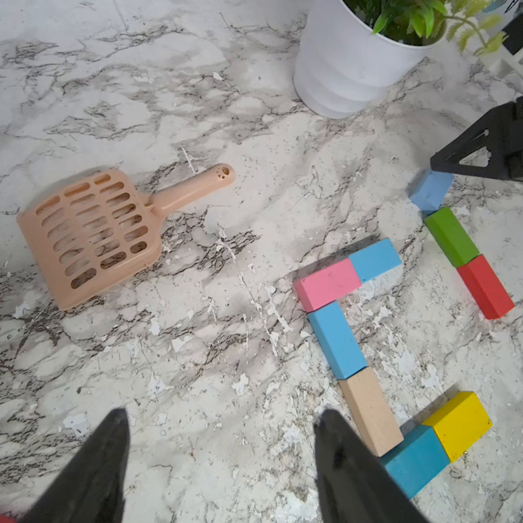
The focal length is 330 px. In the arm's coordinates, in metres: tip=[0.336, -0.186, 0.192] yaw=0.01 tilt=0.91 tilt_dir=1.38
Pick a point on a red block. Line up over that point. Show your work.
Red block: at (491, 296)
Going straight down, the gripper lands at: (163, 402)
Offset right in the image ≈ 0.338 m
Offset up in the image ≈ 0.094 m
Image right, in the arm's axes = (cos(yaw), sin(yaw)) = (cos(0.01), sin(0.01)) = (1.000, 0.010)
Image up, in the arm's axes = (-sin(yaw), cos(yaw)) = (-0.010, 1.000)
Move = offset right × image right + offset up × image up = 0.338 × (1.000, 0.010) + 0.094 × (-0.010, 1.000) = (0.337, 0.097) m
New position = tip + move = (0.336, -0.186) + (0.337, 0.097) = (0.673, -0.089) m
Length of the move = √(0.337² + 0.097²) = 0.351 m
Already lined up (within 0.02 m)? 0.351 ≥ 0.02, so no
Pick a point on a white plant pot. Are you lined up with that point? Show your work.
White plant pot: at (351, 62)
Going straight down, the gripper lands at: (163, 402)
Offset right in the image ≈ 0.151 m
Offset up in the image ≈ 0.279 m
Image right, in the arm's axes = (cos(yaw), sin(yaw)) = (cos(0.01), sin(0.01)) = (1.000, 0.010)
Image up, in the arm's axes = (-sin(yaw), cos(yaw)) = (-0.010, 1.000)
Move = offset right × image right + offset up × image up = 0.151 × (1.000, 0.010) + 0.279 × (-0.010, 1.000) = (0.148, 0.281) m
New position = tip + move = (0.336, -0.186) + (0.148, 0.281) = (0.484, 0.095) m
Length of the move = √(0.148² + 0.281²) = 0.318 m
Lined up (within 0.02 m)? 0.318 ≥ 0.02, so no
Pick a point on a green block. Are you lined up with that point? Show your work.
Green block: at (449, 233)
Going straight down, the gripper lands at: (163, 402)
Offset right in the image ≈ 0.302 m
Offset up in the image ≈ 0.158 m
Image right, in the arm's axes = (cos(yaw), sin(yaw)) = (cos(0.01), sin(0.01)) = (1.000, 0.010)
Image up, in the arm's axes = (-sin(yaw), cos(yaw)) = (-0.010, 1.000)
Move = offset right × image right + offset up × image up = 0.302 × (1.000, 0.010) + 0.158 × (-0.010, 1.000) = (0.300, 0.161) m
New position = tip + move = (0.336, -0.186) + (0.300, 0.161) = (0.636, -0.025) m
Length of the move = √(0.300² + 0.161²) = 0.340 m
Lined up (within 0.02 m)? 0.340 ≥ 0.02, so no
